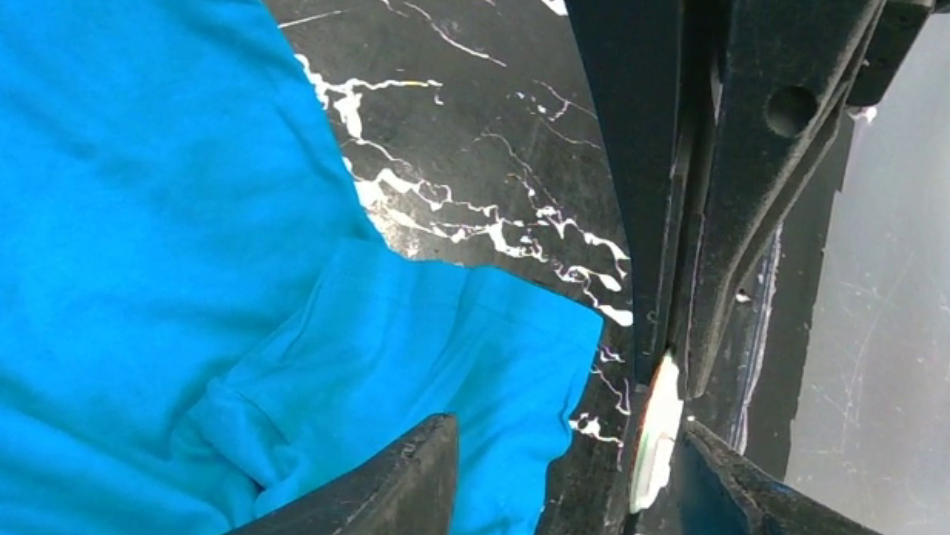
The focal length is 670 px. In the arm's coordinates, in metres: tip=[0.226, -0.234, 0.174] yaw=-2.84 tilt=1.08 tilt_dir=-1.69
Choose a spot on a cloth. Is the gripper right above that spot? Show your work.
Cloth: pixel (197, 344)
Where the gripper would land: (353, 413)
Gap right in the image ≈ -0.052 m
Gap up in the image ≈ 0.026 m
Image right, in the arm's axes = (cos(yaw), sin(yaw)) = (cos(-2.84), sin(-2.84)) = (-0.955, -0.297)
Image up, in the arm's axes = (-sin(yaw), cos(yaw)) = (0.297, -0.955)
Move = gap right · image right + gap up · image up = -0.052 · (-0.955, -0.297) + 0.026 · (0.297, -0.955) = (0.057, -0.009) m
New position = tip + move = (0.226, -0.234) + (0.057, -0.009) = (0.283, -0.243) m
Length of the move = √(0.057² + (-0.009)²) = 0.058 m
Lined up (within 0.02 m)? 0.058 ≥ 0.02, so no
